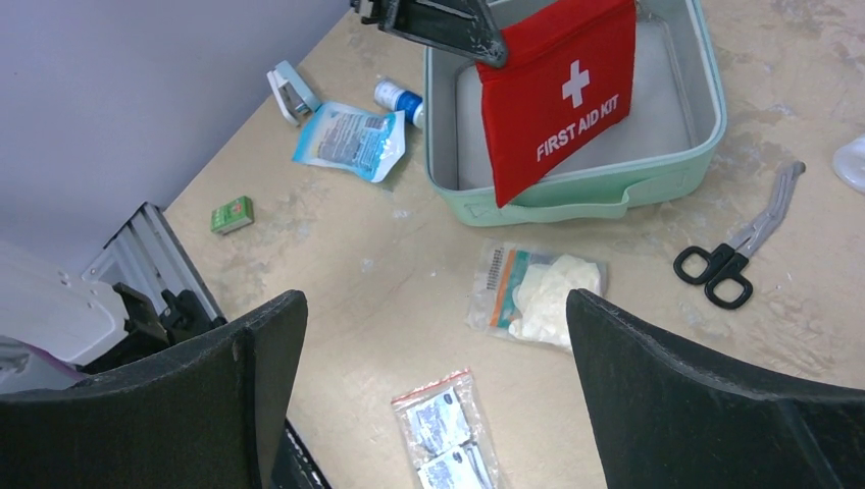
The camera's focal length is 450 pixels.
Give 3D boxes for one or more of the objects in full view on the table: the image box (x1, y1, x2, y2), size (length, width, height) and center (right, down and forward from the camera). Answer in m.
1. blue white packet: [293, 101, 406, 182]; [0.163, 0.088, 0.021]; [-0.104, -0.132, 0.568] m

